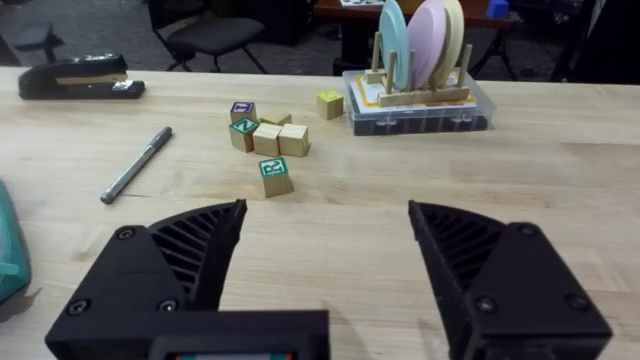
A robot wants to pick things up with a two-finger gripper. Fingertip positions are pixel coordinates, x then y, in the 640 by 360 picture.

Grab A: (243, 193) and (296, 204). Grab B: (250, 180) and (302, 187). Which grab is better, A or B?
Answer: B

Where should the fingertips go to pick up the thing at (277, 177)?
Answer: [[252, 187], [296, 177]]

